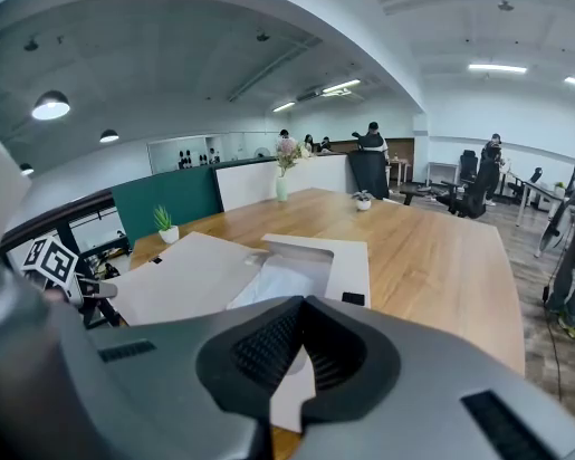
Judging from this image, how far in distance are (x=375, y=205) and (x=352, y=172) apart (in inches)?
31.65

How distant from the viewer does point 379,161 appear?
1326 millimetres

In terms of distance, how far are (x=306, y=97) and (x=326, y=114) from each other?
0.88m

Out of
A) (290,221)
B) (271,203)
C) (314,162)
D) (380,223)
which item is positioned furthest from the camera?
(314,162)

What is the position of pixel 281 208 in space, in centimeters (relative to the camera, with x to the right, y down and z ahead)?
(-2.6, -9.8, 75.4)

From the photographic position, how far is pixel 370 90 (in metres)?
3.63

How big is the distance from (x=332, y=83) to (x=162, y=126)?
5454 millimetres

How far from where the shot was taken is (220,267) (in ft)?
1.26

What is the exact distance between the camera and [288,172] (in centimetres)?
94.3

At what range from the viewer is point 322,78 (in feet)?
12.33

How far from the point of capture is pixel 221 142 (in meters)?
5.46

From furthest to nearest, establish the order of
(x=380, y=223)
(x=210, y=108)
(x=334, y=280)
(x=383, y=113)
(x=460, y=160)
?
(x=210, y=108), (x=383, y=113), (x=460, y=160), (x=380, y=223), (x=334, y=280)

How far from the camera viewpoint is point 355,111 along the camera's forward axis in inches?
163.31

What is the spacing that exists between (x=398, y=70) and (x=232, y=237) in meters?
3.28

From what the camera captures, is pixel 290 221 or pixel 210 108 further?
pixel 210 108

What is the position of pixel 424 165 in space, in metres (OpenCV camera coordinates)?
(3.755, -1.718, 3.521)

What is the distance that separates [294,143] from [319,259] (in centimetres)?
58.4

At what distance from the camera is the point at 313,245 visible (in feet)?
1.12

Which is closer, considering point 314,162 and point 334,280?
point 334,280

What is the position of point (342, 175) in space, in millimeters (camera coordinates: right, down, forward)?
(442, -440, 1272)

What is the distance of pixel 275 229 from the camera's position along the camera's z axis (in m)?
0.56

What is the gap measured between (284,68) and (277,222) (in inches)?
191.83

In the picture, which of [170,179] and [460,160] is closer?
[170,179]
